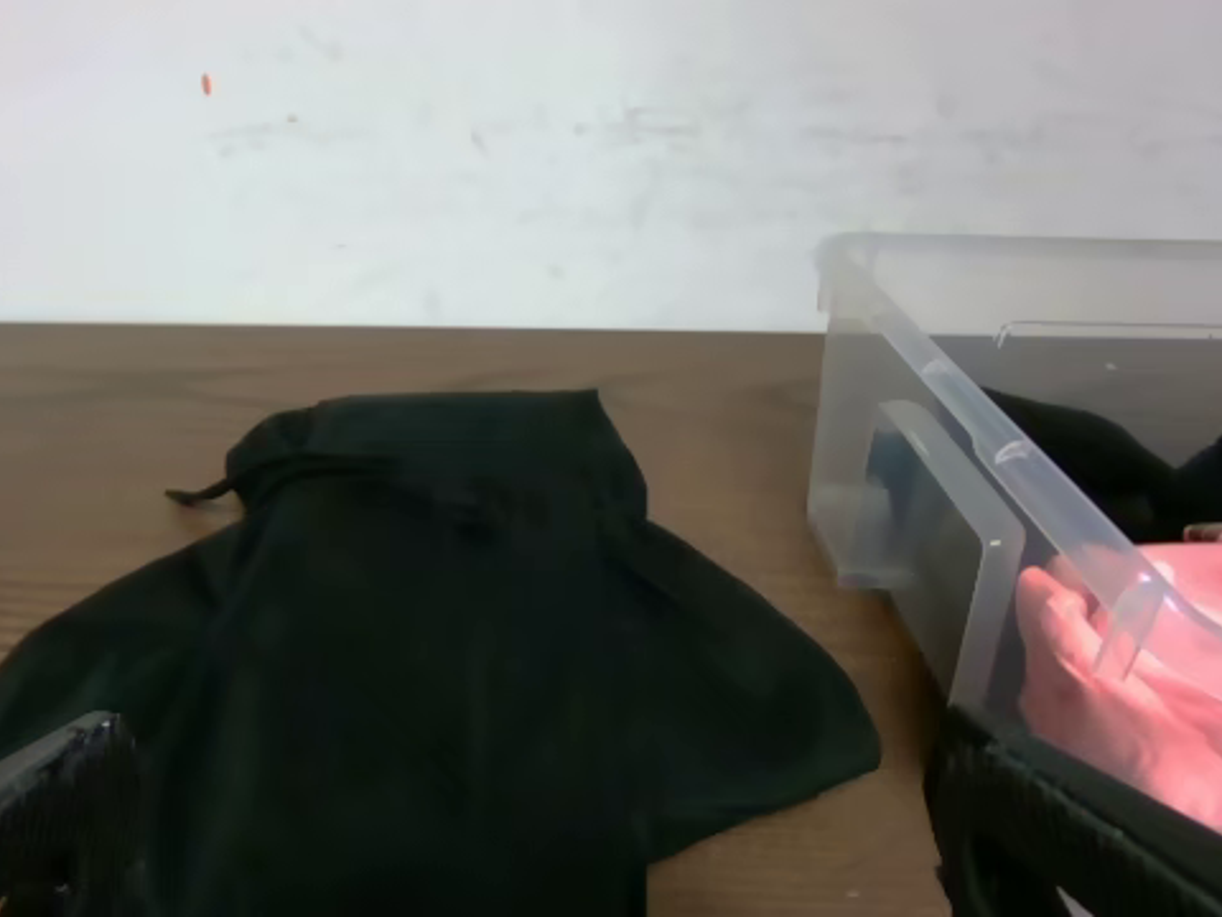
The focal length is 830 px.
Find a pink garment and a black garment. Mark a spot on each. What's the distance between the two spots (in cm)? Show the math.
Pink garment: pixel (1141, 724), depth ≈ 19.6 cm
Black garment: pixel (456, 691), depth ≈ 28.4 cm
Offset across the image ≈ 17.1 cm
Depth offset = 28.4 - 19.6 = 8.8 cm
Straight-line distance = sqrt(offset across the image^2 + depth offset^2) = sqrt(17.1^2 + 8.8^2) = 19.2 cm
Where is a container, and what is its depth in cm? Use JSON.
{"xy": [1159, 334], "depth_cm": 37.6}
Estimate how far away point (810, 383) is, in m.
0.545
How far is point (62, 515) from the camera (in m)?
0.406
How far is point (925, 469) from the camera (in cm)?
29.9
